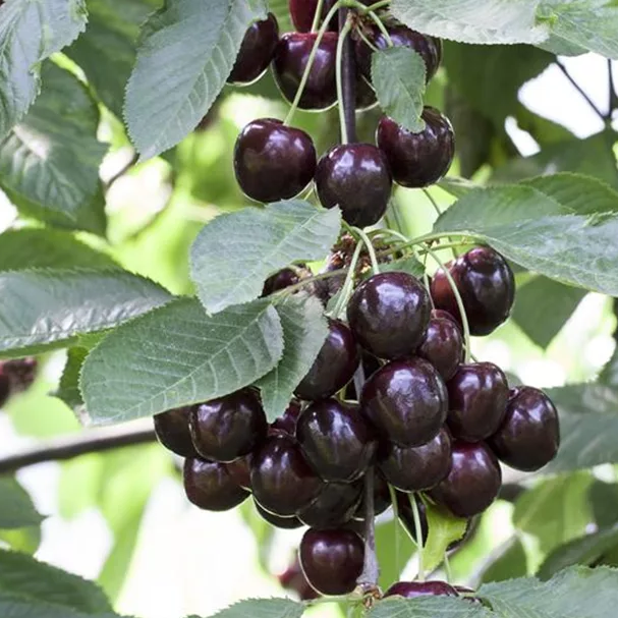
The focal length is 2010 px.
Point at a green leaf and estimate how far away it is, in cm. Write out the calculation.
Position in the image: (179, 359)
Opposite edges: (81, 390), (281, 327)
Apparent size = √((281 - 81)² + (390 - 327)²) = 210 px
Physical size ≈ 5.8 cm
Distance from the camera = focal length · physical size / apparent size = 2010 · 5.8 / 210 = 55.5 cm
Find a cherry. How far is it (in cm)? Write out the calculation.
Position in the image: (406, 401)
Opposite edges: (383, 367), (431, 439)
Apparent size = √((431 - 383)² + (439 - 367)²) = 87 px
Physical size ≈ 2.5 cm
Distance from the camera = focal length · physical size / apparent size = 2010 · 2.5 / 87 = 57.8 cm
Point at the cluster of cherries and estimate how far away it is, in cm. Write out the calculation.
Position in the image: (375, 417)
Opposite edges: (201, 506), (512, 301)
Apparent size = √((512 - 201)² + (506 - 301)²) = 372 px
Physical size ≈ 11.0 cm
Distance from the camera = focal length · physical size / apparent size = 2010 · 11.0 / 372 = 59.4 cm
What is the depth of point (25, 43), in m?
0.617
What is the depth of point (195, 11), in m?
0.631
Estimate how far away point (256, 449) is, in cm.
59.3
